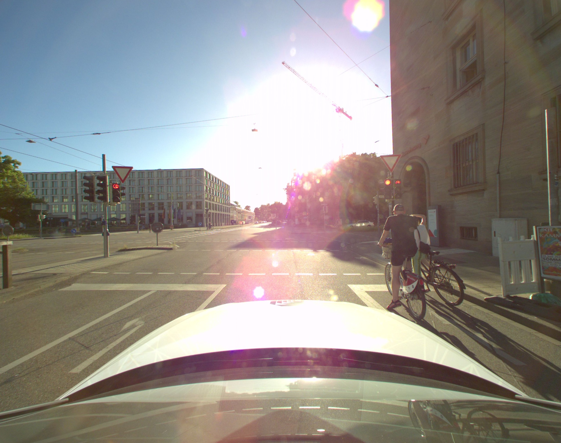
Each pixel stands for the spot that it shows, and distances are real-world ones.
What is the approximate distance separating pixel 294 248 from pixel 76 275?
8902mm

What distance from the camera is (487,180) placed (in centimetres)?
776

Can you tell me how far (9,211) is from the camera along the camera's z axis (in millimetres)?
35481

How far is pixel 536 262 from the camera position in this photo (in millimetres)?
3589

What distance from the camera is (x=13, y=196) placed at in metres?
36.0

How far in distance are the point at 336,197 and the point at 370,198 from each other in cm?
771

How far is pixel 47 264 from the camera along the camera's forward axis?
318 inches

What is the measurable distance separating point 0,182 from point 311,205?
57079mm

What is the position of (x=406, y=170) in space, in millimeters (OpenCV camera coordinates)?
(7619, -3079, 13149)

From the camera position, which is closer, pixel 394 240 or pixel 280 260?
pixel 394 240

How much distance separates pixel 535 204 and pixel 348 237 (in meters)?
12.4

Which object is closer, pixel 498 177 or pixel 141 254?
pixel 498 177

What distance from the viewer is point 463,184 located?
8785mm

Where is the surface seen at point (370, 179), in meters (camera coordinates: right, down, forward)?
(17.65, -8.21, 42.86)

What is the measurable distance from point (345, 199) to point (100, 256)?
128ft

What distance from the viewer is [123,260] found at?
844 centimetres

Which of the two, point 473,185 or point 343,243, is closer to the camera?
point 473,185

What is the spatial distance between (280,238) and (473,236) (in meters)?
12.9

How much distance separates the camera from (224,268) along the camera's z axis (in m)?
7.12

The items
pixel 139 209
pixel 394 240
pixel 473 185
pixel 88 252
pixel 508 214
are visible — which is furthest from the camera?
pixel 139 209

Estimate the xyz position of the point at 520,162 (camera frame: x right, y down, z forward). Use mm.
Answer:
(7469, -1805, 6650)

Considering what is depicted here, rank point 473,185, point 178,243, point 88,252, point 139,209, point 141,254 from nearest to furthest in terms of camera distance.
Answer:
point 473,185 < point 141,254 < point 88,252 < point 178,243 < point 139,209

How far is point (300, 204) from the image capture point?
50.4m
